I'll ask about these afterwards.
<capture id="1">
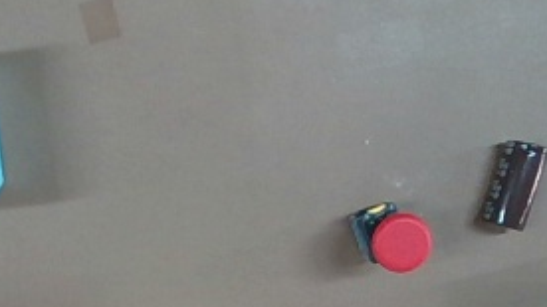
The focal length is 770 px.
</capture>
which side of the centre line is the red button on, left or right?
Right
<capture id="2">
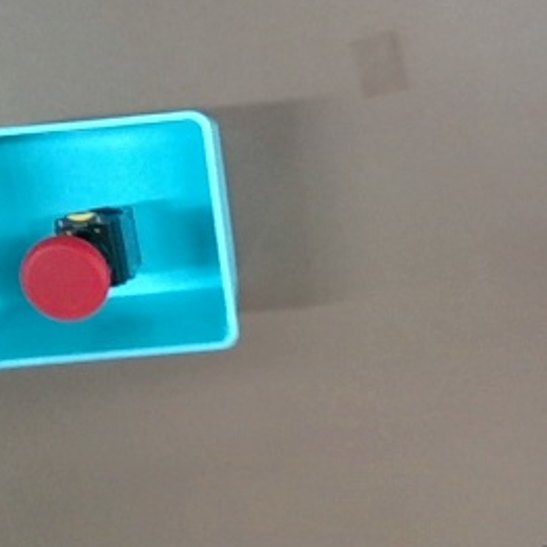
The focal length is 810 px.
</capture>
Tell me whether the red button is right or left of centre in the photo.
Left
